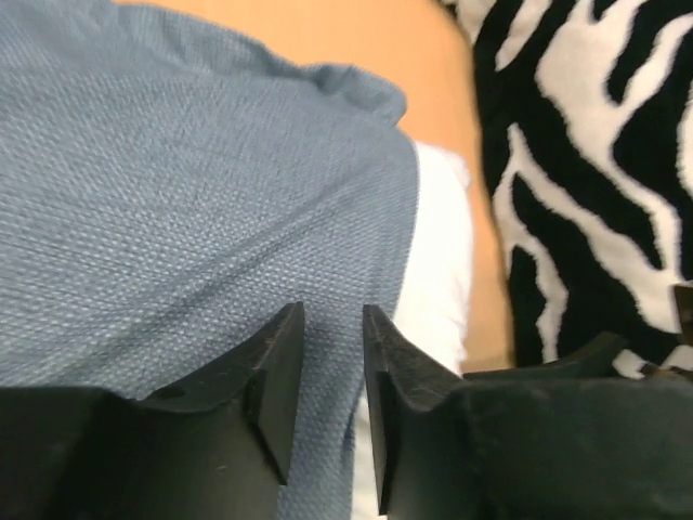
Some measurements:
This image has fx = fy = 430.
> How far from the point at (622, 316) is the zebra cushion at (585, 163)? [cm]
Approx. 14.8cm
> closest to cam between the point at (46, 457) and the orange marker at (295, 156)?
I don't see any orange marker in this image.
